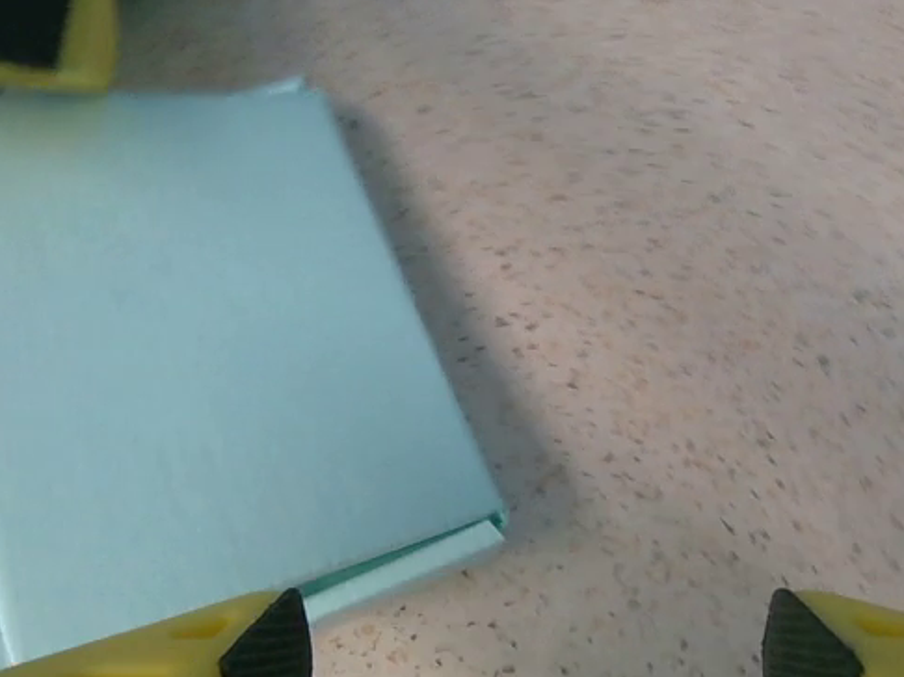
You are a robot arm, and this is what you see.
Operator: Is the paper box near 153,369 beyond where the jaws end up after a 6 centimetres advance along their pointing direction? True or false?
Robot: True
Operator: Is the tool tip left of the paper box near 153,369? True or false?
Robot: False
